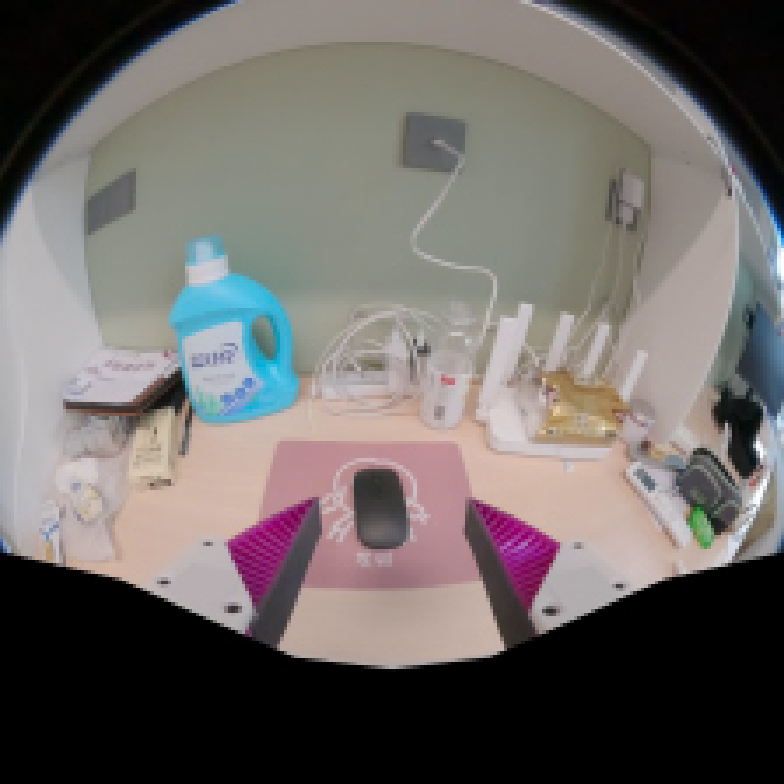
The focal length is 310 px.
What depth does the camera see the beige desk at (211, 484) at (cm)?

Approximately 34.1 cm.

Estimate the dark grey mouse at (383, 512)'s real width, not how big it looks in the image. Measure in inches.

Approximately 2.1 in.

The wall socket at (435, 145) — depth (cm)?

Approximately 31.5 cm.

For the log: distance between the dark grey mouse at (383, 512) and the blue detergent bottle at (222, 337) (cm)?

Approximately 29.7 cm.

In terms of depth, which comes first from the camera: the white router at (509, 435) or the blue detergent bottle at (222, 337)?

The blue detergent bottle.

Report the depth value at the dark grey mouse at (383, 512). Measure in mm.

Approximately 317 mm.

